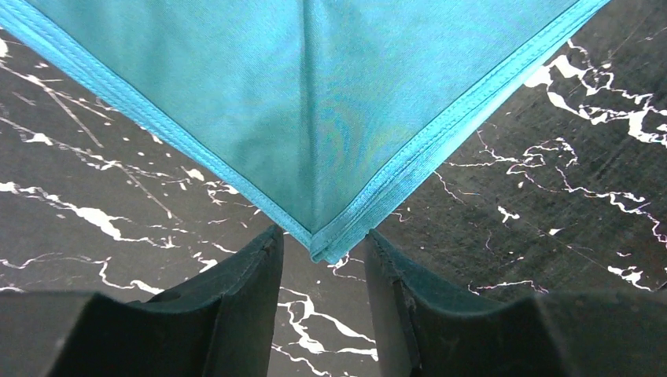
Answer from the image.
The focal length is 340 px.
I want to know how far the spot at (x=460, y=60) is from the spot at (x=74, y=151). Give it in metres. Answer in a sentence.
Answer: The spot at (x=460, y=60) and the spot at (x=74, y=151) sit about 0.21 m from each other.
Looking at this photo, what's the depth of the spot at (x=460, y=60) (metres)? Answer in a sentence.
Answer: The depth of the spot at (x=460, y=60) is 0.16 m.
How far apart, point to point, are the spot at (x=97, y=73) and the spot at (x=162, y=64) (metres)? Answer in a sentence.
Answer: A straight line from the spot at (x=97, y=73) to the spot at (x=162, y=64) would be 0.03 m long.
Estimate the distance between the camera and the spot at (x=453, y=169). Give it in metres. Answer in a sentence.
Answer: The distance from the camera to the spot at (x=453, y=169) is 0.19 m.
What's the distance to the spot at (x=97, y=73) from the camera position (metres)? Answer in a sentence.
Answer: Along the camera's viewing axis, the spot at (x=97, y=73) is 0.16 m out.
